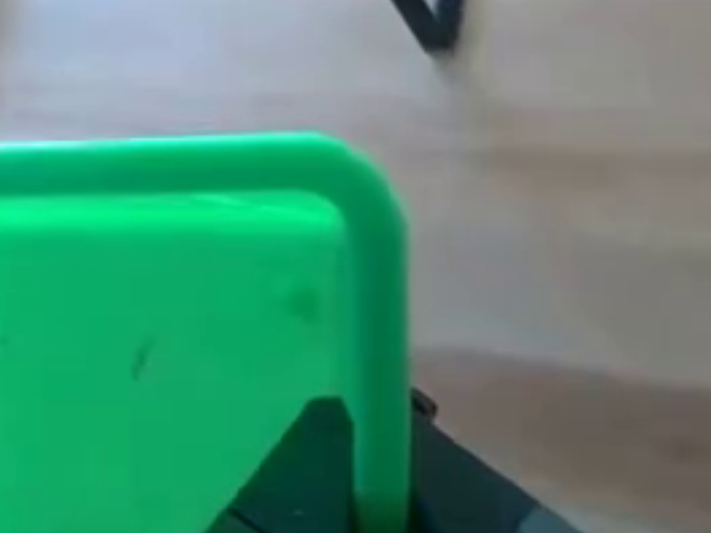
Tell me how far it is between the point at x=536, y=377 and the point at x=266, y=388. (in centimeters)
about 15.0 cm
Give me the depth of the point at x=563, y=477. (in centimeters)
about 27.7 cm
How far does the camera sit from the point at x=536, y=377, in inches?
about 11.4 in
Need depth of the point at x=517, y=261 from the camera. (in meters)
about 0.303 m
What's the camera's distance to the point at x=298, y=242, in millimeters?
about 157 mm
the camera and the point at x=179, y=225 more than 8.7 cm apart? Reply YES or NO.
YES
